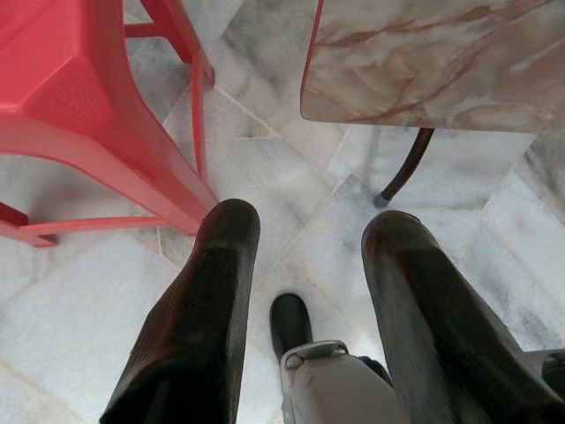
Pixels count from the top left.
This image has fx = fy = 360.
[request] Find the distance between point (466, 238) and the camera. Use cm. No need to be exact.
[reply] 69 cm.
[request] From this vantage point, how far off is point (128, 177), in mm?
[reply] 333 mm.
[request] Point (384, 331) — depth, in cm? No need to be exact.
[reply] 9 cm.
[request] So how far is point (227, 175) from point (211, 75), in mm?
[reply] 198 mm.
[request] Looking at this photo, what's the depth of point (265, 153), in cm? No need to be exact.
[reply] 69 cm.
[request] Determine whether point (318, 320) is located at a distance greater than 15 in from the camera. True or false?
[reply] True.
